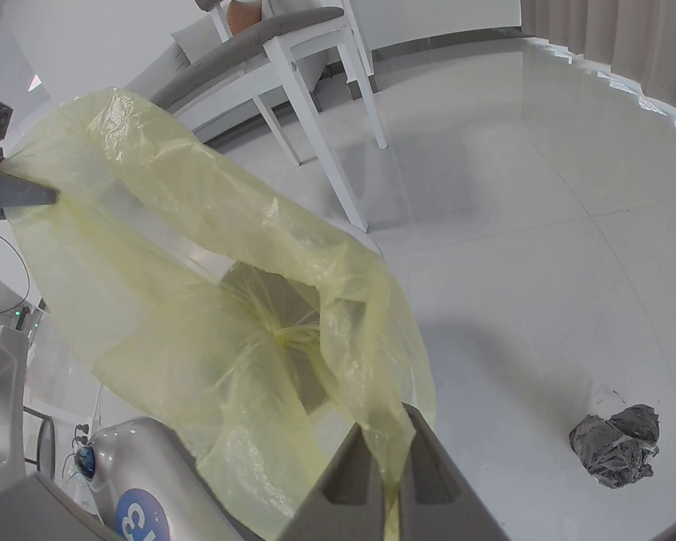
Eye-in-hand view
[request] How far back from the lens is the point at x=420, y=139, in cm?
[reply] 72.4
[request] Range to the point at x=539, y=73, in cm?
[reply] 76.6
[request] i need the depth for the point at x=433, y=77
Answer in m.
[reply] 1.021
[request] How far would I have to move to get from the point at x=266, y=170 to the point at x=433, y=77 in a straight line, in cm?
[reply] 91.7
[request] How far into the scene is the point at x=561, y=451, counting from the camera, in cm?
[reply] 21.5
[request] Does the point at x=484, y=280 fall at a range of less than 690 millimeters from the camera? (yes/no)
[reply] yes
